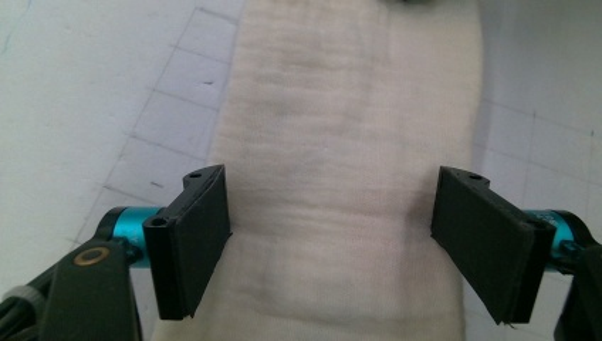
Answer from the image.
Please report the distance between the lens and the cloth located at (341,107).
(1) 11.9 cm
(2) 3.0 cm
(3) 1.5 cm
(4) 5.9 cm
1
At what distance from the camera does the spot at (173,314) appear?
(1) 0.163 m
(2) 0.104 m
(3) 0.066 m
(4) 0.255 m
3
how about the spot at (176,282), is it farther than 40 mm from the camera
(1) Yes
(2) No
1
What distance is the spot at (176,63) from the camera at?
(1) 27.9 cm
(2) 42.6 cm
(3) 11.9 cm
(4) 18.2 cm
3
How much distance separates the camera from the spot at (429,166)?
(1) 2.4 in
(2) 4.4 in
2
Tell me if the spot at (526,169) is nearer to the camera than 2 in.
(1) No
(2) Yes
1
